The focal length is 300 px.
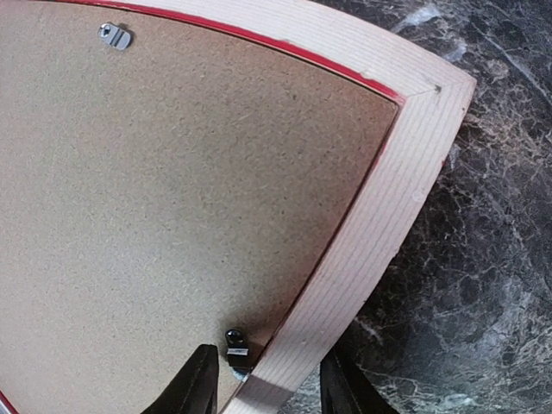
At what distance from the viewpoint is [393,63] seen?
7.2 cm

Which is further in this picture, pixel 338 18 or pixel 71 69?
pixel 71 69

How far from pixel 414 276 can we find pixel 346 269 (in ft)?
0.094

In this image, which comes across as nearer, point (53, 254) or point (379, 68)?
point (379, 68)

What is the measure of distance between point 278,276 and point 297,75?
6.4 centimetres

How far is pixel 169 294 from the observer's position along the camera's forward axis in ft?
0.337

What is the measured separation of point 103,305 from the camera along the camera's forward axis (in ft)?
0.369

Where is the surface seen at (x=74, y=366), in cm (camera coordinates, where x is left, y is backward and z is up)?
(11.1, -12.7, -9.1)

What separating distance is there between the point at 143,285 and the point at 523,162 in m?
0.146

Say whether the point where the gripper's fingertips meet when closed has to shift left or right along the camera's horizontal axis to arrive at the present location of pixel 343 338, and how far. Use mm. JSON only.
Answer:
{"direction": "right", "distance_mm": 27}

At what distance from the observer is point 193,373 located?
0.071 meters

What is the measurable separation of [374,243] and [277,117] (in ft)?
0.155

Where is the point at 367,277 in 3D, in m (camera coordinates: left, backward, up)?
(-0.028, -0.079, -0.020)

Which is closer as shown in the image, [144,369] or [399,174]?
[399,174]

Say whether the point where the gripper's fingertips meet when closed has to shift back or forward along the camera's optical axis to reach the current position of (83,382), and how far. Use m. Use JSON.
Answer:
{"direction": "forward", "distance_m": 0.034}

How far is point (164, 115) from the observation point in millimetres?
96

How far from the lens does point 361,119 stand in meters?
0.083

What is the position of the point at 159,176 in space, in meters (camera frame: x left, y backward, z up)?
(0.038, -0.098, 0.011)

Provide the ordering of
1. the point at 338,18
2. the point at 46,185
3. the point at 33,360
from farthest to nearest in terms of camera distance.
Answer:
the point at 33,360
the point at 46,185
the point at 338,18

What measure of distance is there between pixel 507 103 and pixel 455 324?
0.080 meters

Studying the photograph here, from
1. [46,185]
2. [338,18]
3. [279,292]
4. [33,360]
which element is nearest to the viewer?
[338,18]

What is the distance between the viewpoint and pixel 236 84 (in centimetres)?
9.0

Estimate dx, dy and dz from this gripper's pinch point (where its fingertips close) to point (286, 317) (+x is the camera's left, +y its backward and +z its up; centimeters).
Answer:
(-0.6, 0.0, 1.5)

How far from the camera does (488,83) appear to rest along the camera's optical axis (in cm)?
7.4

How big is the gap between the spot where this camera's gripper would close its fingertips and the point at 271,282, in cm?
2.8

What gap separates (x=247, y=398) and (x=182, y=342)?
0.109 feet

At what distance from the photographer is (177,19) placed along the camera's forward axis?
0.299 ft
